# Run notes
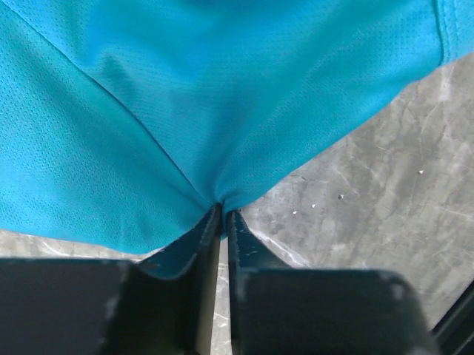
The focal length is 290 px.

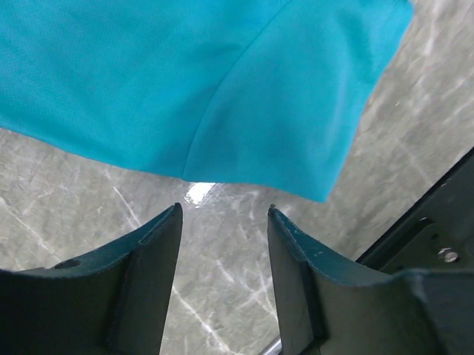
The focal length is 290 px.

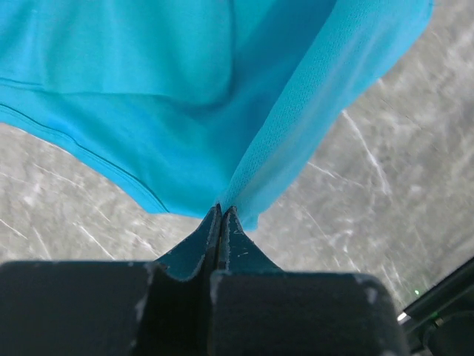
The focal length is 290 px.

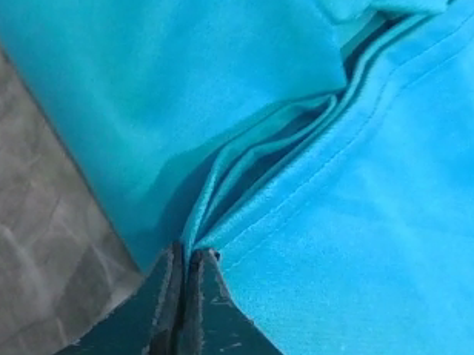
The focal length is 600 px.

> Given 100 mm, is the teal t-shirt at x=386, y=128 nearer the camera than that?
No.
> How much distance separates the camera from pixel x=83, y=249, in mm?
162
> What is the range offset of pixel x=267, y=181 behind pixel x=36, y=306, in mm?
26
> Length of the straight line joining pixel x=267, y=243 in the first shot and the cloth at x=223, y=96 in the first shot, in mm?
86
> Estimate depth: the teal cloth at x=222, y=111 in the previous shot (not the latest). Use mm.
200
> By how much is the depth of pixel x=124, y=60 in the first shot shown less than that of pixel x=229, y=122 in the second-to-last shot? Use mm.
81
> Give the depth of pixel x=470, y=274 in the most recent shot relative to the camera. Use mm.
248
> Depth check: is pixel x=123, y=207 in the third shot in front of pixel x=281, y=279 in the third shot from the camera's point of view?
No.
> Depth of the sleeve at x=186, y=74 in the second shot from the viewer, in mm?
186
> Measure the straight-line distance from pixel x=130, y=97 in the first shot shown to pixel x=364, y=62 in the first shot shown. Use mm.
104
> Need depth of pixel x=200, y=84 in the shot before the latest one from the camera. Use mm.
190
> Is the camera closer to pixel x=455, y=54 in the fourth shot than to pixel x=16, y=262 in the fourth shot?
No.
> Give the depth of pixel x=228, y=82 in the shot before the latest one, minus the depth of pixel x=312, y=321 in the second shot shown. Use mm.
127
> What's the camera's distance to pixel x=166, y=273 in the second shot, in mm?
117
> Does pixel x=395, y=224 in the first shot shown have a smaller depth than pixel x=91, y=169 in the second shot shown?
Yes.
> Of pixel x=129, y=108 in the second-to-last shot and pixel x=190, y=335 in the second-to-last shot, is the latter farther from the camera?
No.
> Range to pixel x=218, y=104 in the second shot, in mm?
193
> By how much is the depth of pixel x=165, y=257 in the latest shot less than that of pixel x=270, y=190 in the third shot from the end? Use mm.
91
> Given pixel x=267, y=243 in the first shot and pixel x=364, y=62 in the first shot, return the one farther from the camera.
pixel x=267, y=243 in the first shot
